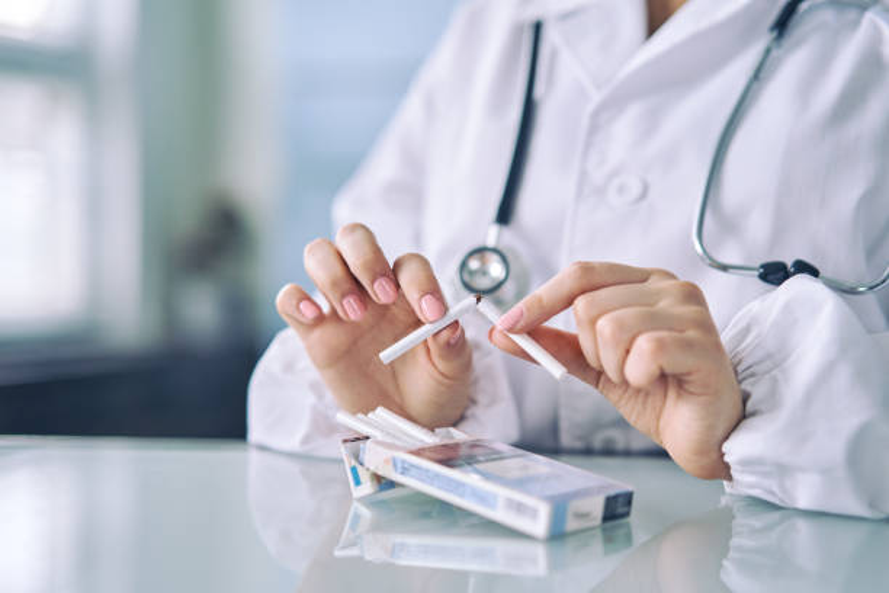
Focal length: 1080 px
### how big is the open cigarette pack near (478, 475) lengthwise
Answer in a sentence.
The real-world length of the open cigarette pack near (478, 475) comes to approximately 0.092 metres.

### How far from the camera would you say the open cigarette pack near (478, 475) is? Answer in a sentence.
From where the picture was taken, the open cigarette pack near (478, 475) is about 0.331 metres away.

